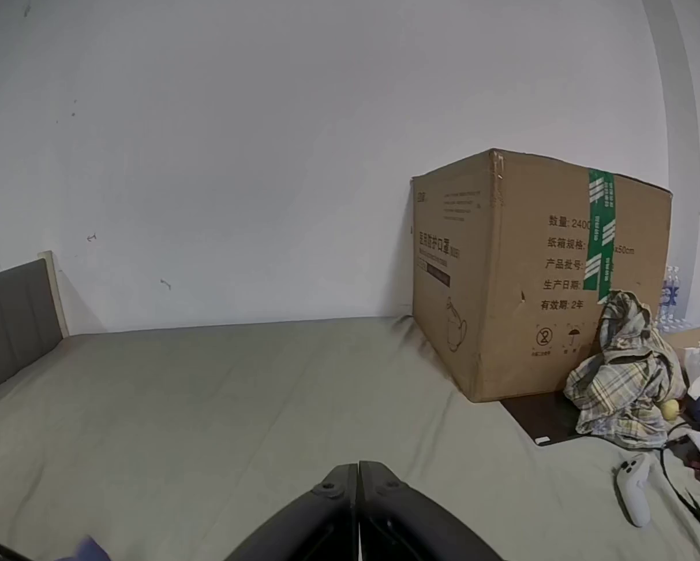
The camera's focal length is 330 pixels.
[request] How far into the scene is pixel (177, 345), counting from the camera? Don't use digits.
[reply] ninety-seven centimetres
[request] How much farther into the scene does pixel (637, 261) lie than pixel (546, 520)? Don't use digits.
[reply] twenty-six centimetres
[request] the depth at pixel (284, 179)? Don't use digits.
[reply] one hundred nine centimetres
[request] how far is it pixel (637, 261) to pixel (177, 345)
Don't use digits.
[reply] one hundred thirty-two centimetres
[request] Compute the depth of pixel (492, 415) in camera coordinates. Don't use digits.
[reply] fifty-six centimetres
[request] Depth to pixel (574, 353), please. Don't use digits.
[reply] sixty centimetres
